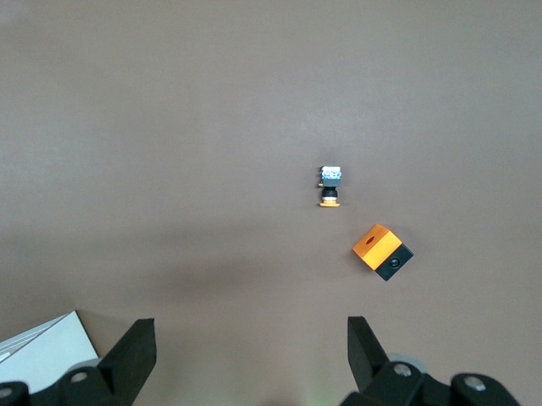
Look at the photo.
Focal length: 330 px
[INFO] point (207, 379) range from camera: 69.7cm
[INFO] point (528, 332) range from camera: 67.9cm
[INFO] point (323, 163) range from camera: 64.1cm
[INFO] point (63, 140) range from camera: 64.0cm
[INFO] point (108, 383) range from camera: 11.2cm
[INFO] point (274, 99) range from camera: 62.7cm
